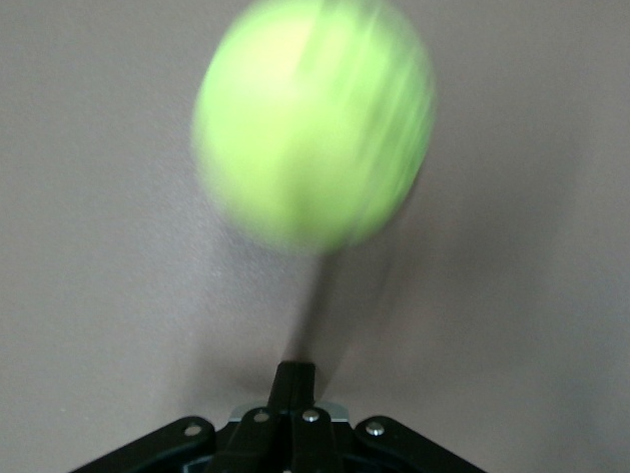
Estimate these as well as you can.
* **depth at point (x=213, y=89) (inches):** 5
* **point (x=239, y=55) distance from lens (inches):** 5
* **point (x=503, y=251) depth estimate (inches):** 6
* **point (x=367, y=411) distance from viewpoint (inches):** 6
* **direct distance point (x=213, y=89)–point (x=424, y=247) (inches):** 4
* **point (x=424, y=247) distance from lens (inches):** 6
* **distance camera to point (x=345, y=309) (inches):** 6
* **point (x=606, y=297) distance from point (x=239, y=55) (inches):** 6
